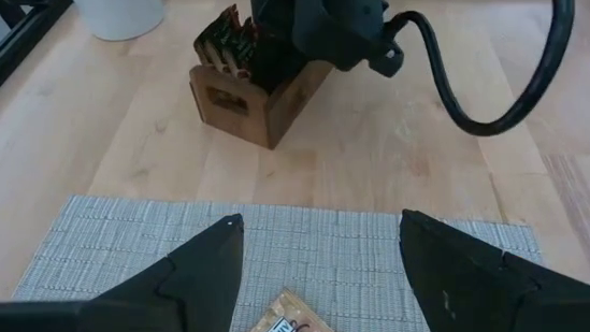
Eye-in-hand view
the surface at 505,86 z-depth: 33.8 cm
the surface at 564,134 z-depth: 30.0 cm
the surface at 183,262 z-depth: 7.2 cm
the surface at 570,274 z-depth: 23.1 cm
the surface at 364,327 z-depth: 21.7 cm
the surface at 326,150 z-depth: 29.9 cm
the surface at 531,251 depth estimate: 24.1 cm
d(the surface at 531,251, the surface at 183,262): 25.4 cm
